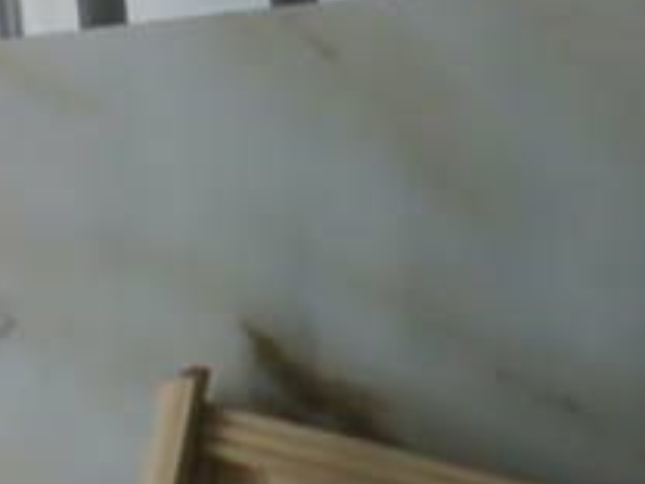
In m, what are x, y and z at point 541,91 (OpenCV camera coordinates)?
(0.041, -0.028, 0.263)

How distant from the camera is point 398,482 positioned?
0.26 m

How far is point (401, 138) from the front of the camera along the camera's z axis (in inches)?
10.62

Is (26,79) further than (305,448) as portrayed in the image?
Yes

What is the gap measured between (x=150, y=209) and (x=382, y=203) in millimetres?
47

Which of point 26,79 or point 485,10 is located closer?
point 485,10

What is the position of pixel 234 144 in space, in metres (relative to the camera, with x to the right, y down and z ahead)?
(-0.017, -0.019, 0.277)

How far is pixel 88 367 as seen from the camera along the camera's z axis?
11.34 inches

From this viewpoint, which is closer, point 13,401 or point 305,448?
point 305,448

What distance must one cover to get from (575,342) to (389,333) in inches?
1.42

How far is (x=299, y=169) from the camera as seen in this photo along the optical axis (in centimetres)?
27.5

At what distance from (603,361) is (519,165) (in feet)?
0.13

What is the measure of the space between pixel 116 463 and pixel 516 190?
0.10m

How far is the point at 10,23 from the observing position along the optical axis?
0.943 feet

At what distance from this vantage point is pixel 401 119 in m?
0.27

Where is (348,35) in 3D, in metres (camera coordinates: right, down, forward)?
(0.005, -0.040, 0.270)

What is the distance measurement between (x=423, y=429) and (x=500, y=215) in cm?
4.5

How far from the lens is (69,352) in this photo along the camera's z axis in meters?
0.29

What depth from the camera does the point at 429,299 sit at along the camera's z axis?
0.890 feet

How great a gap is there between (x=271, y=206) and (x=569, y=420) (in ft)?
0.23

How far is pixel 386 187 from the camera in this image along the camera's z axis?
27.1 cm
